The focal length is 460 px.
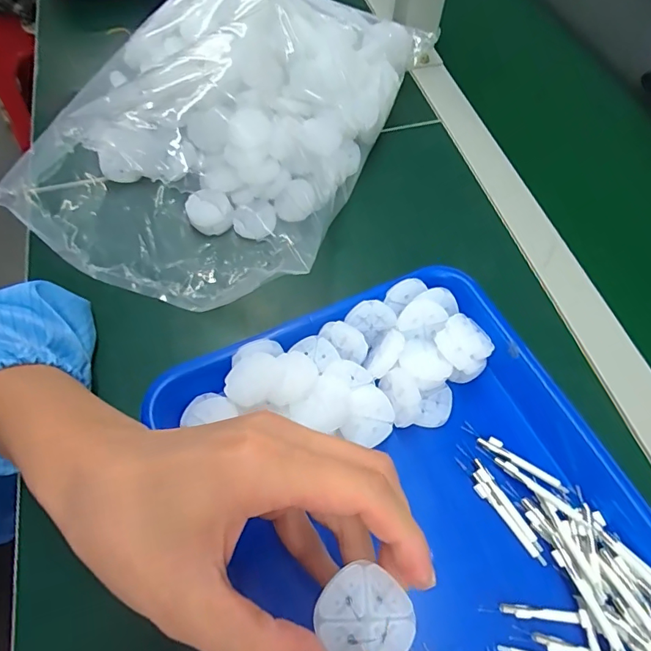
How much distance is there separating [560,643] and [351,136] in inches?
14.79

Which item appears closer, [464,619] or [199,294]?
[464,619]

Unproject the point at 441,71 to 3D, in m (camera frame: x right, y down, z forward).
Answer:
(0.127, -0.279, 0.498)

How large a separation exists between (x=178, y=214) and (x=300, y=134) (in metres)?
0.13

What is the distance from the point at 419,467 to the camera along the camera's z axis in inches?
11.40

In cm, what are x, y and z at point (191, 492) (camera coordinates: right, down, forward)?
(-4.8, 6.0, 16.5)

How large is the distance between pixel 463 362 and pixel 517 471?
2.90 inches

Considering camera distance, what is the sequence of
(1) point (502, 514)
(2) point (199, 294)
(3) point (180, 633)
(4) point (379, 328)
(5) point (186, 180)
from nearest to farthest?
1. (3) point (180, 633)
2. (1) point (502, 514)
3. (4) point (379, 328)
4. (2) point (199, 294)
5. (5) point (186, 180)

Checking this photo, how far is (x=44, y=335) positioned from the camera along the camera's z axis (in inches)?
11.15

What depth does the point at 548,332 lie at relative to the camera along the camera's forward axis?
367 millimetres

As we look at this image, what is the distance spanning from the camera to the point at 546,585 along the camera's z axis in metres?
0.26

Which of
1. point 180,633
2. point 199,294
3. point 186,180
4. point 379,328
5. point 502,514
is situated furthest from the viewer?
point 186,180

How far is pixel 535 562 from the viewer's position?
10.50 inches

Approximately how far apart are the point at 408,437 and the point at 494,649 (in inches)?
4.60

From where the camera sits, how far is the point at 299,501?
16.1 centimetres

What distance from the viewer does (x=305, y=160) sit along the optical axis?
0.38 metres

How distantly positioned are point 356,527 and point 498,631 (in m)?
0.12

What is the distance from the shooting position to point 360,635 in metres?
0.17

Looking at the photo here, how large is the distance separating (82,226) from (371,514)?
35.6 centimetres

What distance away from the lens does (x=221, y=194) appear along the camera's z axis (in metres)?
0.38

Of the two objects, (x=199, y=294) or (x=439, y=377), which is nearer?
(x=439, y=377)

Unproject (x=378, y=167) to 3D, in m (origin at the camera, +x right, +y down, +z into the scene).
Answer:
(0.049, -0.147, 0.422)

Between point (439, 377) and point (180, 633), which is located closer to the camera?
point (180, 633)
